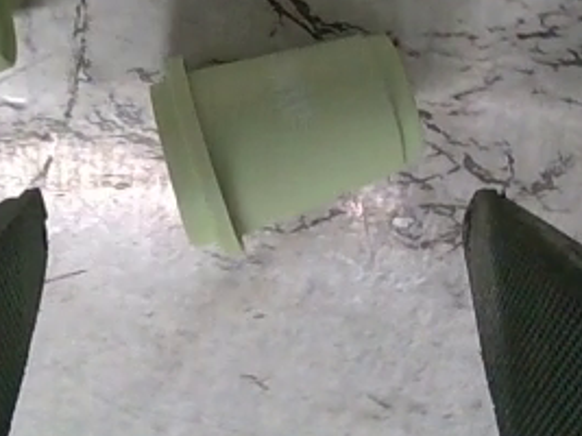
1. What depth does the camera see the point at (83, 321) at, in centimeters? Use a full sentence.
The distance between the lens and the point at (83, 321) is 20.2 centimeters.
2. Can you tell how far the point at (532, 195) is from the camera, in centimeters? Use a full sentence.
Seen from the camera, the point at (532, 195) lies at a depth of 18.2 centimeters.
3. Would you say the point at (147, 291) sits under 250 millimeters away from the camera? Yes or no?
Yes
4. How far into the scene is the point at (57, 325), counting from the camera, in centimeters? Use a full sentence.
The point at (57, 325) appears at a camera distance of 20.3 centimeters.
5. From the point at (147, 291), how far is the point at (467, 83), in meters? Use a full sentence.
The vector from the point at (147, 291) to the point at (467, 83) has a length of 0.085 meters.
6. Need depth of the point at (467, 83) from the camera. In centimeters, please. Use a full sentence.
The estimated depth of the point at (467, 83) from the camera is 16.6 centimeters.
